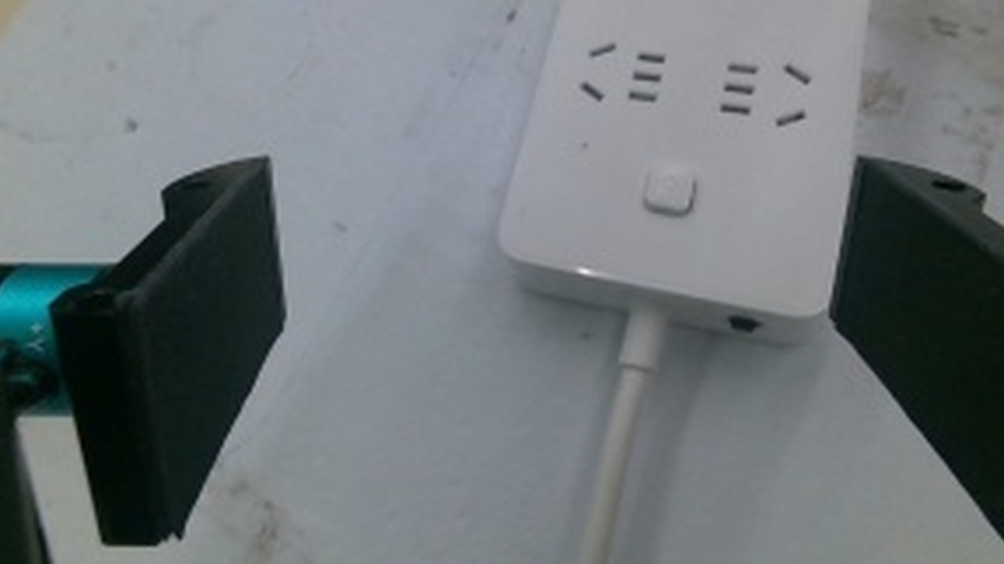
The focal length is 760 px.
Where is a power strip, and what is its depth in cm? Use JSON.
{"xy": [701, 36], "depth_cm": 21.6}
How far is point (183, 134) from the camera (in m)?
0.280
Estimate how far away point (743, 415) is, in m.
0.202
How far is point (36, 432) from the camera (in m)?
0.246
